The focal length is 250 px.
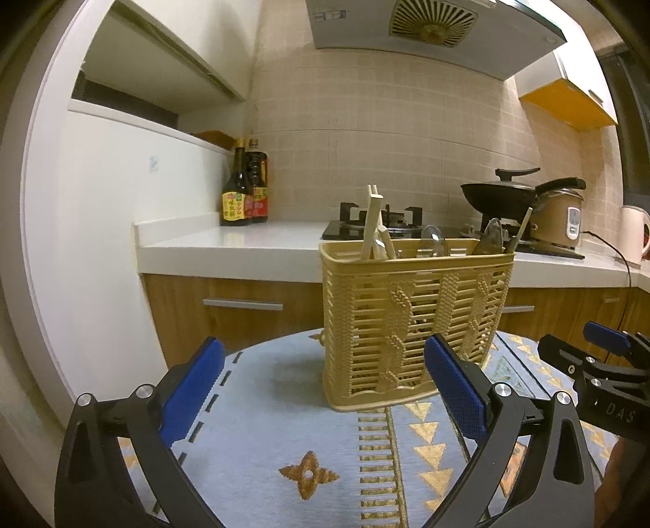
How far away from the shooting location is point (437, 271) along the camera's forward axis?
0.568 ft

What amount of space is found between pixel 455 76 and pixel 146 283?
1298 millimetres

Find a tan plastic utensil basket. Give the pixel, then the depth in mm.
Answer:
(409,320), 184 mm

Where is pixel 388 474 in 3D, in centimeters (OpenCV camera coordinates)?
(4.7, 15.3, 13.6)

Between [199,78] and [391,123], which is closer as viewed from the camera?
[199,78]

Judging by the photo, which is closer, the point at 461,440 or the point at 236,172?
the point at 461,440

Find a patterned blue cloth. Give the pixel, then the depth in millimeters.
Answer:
[284,406], 212 millimeters

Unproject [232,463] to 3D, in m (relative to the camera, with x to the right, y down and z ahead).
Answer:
(-0.072, 0.152, 0.142)

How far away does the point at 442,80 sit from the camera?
0.739 metres

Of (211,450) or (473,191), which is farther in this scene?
(473,191)

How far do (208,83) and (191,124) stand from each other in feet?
0.929

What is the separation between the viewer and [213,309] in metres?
0.400

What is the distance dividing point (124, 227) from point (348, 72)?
0.945 meters

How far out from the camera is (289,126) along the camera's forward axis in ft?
2.761

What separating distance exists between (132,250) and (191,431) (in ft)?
1.174

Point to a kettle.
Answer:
(633, 232)

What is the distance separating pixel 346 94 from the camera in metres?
0.795

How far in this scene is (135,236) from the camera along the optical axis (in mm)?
364

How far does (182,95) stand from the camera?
24.86 inches

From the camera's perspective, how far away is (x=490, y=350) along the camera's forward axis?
0.273 meters

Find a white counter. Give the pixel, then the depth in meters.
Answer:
(244, 243), 0.393 meters
